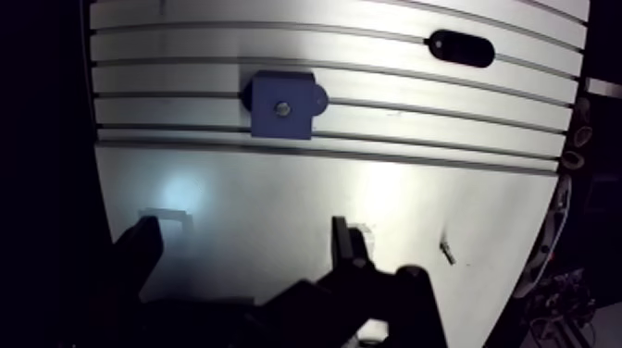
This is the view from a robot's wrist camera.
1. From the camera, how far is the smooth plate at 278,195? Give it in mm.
That's 533 millimetres.
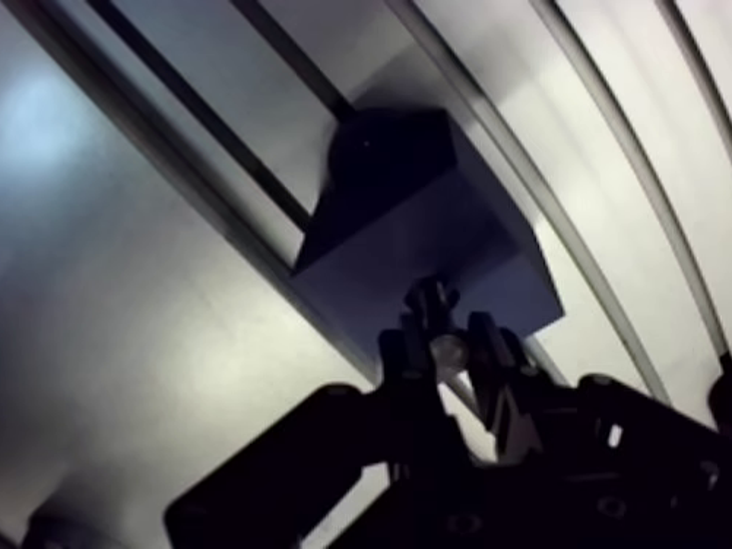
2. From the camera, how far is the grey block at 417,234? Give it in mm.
That's 188 millimetres.
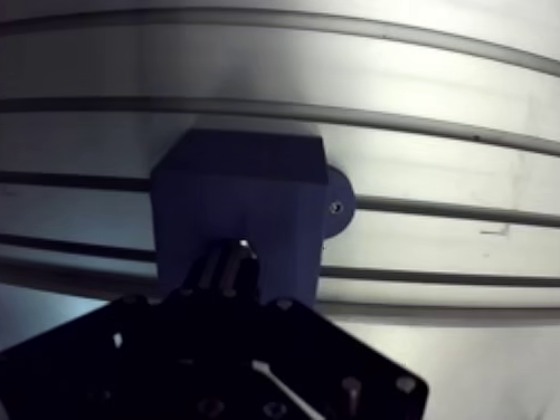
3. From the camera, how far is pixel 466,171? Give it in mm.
That's 236 millimetres.
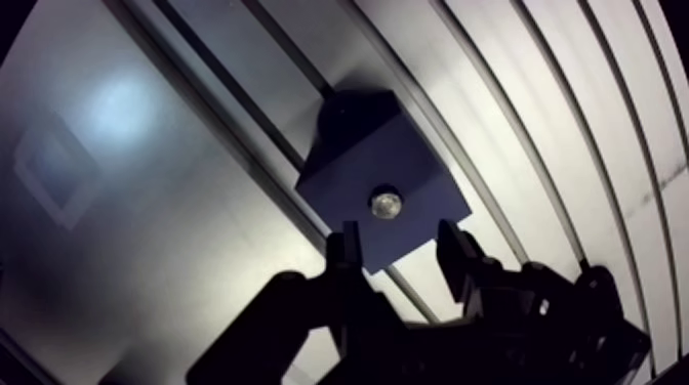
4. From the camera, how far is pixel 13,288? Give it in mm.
That's 371 millimetres.
